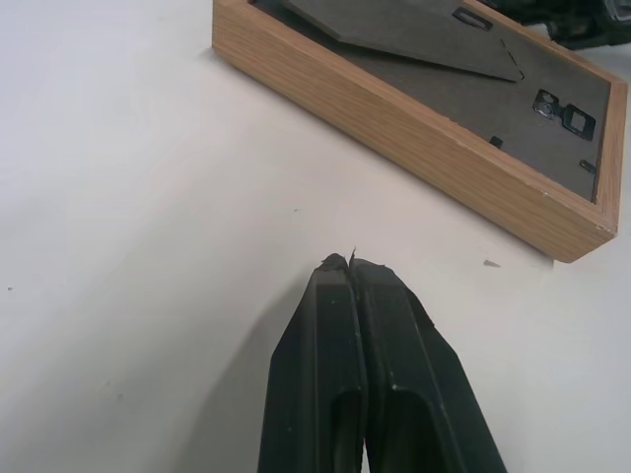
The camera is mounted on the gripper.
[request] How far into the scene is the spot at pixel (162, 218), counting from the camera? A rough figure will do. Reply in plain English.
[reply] The camera sees the spot at pixel (162, 218) at a depth of 12 cm.
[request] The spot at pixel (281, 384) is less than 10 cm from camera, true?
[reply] Yes.
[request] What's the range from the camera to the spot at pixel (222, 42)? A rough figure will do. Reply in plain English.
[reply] Seen from the camera, the spot at pixel (222, 42) lies at a depth of 15 cm.
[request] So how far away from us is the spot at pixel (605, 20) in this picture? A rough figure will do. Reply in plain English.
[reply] In camera coordinates, the spot at pixel (605, 20) has a depth of 20 cm.
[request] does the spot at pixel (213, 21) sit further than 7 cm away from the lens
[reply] Yes.
